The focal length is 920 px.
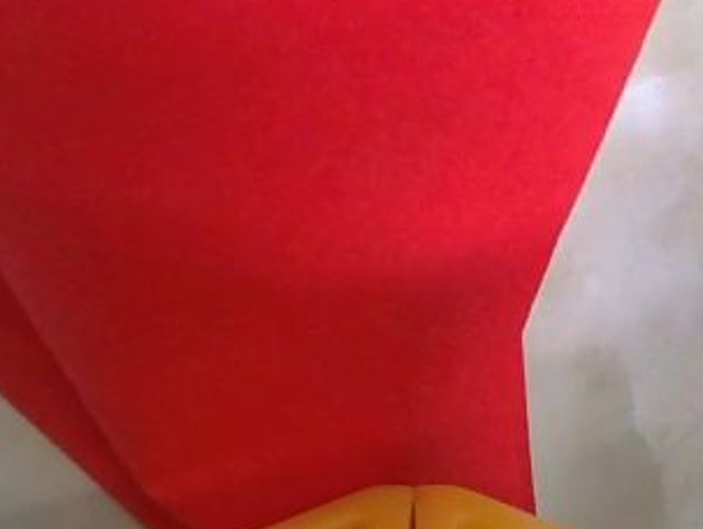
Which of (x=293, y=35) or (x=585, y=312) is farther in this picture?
(x=585, y=312)

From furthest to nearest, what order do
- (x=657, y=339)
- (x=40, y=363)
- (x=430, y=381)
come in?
1. (x=657, y=339)
2. (x=430, y=381)
3. (x=40, y=363)

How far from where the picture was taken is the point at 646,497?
0.12 meters

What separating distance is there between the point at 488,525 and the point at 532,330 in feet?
0.09

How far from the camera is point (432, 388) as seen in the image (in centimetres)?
9.7

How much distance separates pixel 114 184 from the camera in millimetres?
74

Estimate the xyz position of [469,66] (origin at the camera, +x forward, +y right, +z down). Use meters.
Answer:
(0.092, 0.012, -0.020)

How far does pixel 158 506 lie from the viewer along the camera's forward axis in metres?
0.08

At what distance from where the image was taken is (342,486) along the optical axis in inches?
3.62

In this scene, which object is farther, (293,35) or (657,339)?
(657,339)

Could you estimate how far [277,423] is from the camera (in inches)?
3.42

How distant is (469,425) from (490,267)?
17mm

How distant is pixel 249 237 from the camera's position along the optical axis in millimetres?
82

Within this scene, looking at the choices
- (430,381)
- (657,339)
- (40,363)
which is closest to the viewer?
(40,363)

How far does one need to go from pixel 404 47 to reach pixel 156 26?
25mm

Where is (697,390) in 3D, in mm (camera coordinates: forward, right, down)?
(126, 48, 18)

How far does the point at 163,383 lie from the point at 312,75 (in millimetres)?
30

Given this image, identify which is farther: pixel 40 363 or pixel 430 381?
pixel 430 381

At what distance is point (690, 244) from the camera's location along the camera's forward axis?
119 millimetres

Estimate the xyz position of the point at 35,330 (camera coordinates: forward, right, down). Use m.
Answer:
(0.073, -0.024, 0.005)

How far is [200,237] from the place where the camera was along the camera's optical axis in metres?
0.08

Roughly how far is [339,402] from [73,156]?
3.5 centimetres

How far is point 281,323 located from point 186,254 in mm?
12
